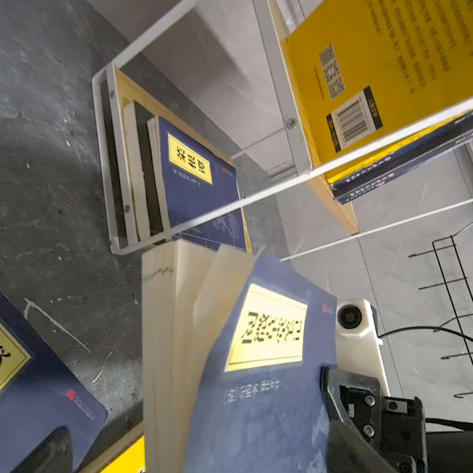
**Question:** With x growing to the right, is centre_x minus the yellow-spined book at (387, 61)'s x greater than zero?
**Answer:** No.

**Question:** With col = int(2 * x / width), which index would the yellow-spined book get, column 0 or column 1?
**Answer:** Column 1.

